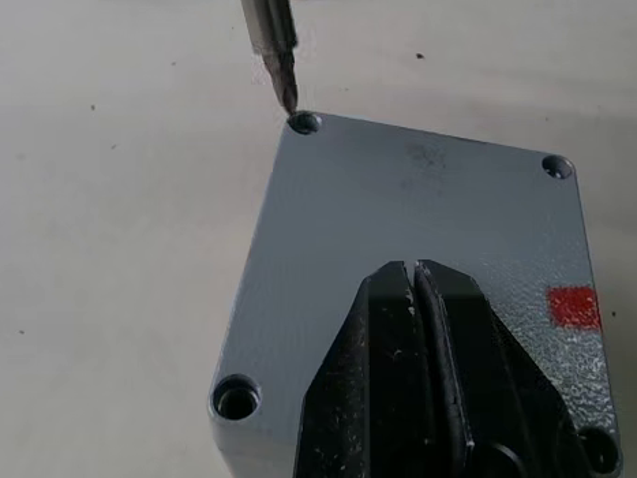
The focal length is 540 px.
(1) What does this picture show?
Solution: A black gripper is over a grey box with holes in its corners and a red mark, while a driver bit points at one corner hole, all on a pale, speckled surface.
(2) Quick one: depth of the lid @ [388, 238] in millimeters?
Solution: Around 114 millimeters
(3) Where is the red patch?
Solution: It is on the top face of the grey box, near its right edge.
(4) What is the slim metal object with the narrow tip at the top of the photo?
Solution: It looks like a screwdriver bit.
